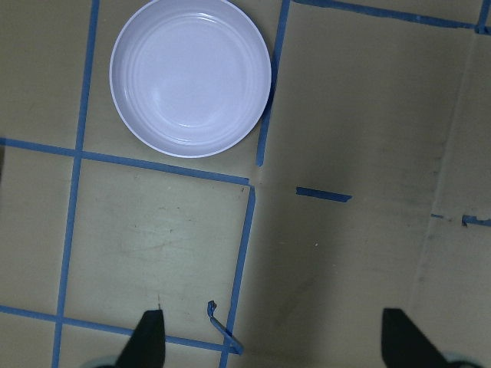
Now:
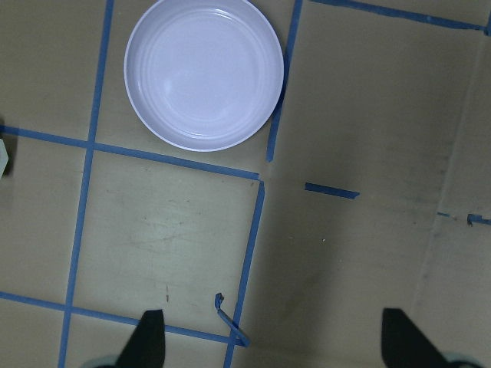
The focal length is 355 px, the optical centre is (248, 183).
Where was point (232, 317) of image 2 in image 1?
[225, 325]
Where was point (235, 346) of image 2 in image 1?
[229, 354]
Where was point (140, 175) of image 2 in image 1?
[129, 182]
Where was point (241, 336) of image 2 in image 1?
[234, 343]
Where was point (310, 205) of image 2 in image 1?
[302, 209]
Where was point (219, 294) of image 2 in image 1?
[212, 302]
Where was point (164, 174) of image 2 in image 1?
[153, 181]
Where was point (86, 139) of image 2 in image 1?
[73, 147]
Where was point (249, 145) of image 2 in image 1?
[239, 150]
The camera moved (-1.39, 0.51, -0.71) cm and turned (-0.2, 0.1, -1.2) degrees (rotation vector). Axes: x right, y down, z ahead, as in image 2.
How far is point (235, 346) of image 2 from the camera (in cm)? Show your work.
In image 1: (229, 354)
Lens distortion: small
Without the rotation = (229, 354) rotated by (0.2, -0.1, 1.2) degrees = (225, 352)
Shift in x = 225 - 235 = -10 px
Pixels from centre = 225 - 248 = -23 px
Depth = (focal length · move right - pixels from centre · move ahead) / shift = (355 · (-1.39) - (-23) · (-0.71)) / (-10) = (-493.45 - 16.33) / (-10) = -509.78 / (-10) = 51.0 cm
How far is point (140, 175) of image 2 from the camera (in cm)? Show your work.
In image 1: (129, 182)
Lens distortion: small
Without the rotation = (129, 182) rotated by (0.2, -0.1, 1.2) degrees = (128, 178)
Shift in x = 128 - 140 = -12 px
Pixels from centre = 128 - 248 = -120 px
Depth = (focal length · move right - pixels from centre · move ahead) / shift = (355 · (-1.39) - (-120) · (-0.71)) / (-12) = (-493.45 - 85.2) / (-12) = -578.65 / (-12) = 48.2 cm
